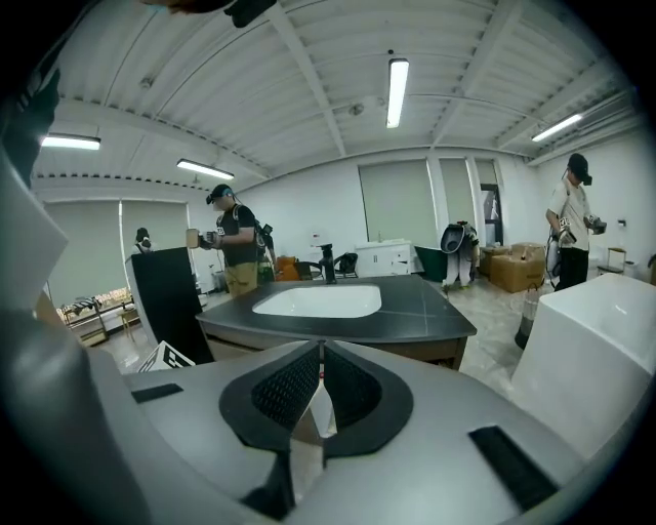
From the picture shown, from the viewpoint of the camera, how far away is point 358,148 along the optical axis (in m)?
2.73

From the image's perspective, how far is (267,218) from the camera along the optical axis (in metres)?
3.68

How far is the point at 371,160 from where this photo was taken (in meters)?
2.92

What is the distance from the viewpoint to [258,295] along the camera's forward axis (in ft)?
2.19

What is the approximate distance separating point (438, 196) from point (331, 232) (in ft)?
7.97

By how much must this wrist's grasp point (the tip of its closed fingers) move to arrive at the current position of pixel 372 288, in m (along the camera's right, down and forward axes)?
(0.196, 0.051, 0.505)

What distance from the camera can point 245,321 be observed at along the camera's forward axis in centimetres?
40.9

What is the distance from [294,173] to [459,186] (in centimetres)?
376.6

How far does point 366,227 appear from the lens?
3208 mm

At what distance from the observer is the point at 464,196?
2.58 metres

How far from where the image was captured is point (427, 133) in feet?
7.31

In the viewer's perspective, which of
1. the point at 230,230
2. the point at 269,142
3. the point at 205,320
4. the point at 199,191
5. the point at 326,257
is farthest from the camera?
the point at 199,191

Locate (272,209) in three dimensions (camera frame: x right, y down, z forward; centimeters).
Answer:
(-132.1, -131.1, 361.0)

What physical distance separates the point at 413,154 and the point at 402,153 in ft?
0.82

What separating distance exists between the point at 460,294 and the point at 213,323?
2.74 m

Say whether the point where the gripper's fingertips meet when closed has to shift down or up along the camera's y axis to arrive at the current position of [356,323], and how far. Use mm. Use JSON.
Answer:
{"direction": "down", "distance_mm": 88}

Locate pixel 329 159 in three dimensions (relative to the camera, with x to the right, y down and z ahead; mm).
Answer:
(79, -2201, 2953)

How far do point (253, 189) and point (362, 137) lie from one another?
2.89m

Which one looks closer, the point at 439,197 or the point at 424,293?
the point at 424,293

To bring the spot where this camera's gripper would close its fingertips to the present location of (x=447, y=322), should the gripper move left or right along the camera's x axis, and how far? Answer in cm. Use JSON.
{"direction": "right", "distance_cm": 26.6}

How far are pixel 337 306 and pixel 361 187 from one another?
10.267ft

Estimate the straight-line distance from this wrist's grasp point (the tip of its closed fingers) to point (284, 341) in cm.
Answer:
27.9

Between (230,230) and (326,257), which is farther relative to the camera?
(230,230)

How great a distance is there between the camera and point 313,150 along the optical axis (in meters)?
2.80

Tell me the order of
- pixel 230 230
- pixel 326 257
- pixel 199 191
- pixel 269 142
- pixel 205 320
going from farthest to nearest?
pixel 199 191 > pixel 269 142 > pixel 230 230 > pixel 326 257 > pixel 205 320

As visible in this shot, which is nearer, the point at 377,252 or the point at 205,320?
the point at 205,320

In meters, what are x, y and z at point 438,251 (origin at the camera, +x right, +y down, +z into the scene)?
(1.844, -0.184, 2.230)
